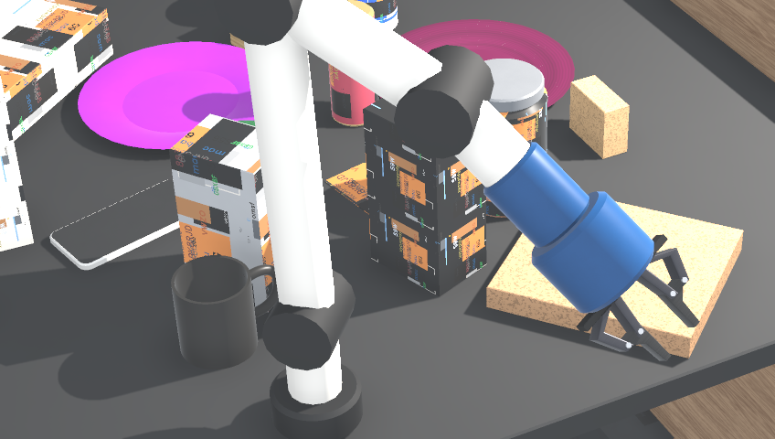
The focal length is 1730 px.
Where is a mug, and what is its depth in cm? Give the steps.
Position in the image: (218, 322)
Opposite edges: (220, 255), (234, 365)
Apparent size = √((234 - 220)² + (365 - 255)²) = 111 px
Actual size ≈ 10.3 cm
Distance = focal length × actual size / apparent size = 1730 × 10.3 / 111 = 160.5 cm
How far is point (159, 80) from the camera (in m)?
2.002
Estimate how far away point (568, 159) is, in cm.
184.4
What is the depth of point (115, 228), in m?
1.761
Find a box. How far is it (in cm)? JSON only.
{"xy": [420, 208], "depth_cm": 161.8}
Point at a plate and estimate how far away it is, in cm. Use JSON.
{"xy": [166, 92], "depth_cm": 197.8}
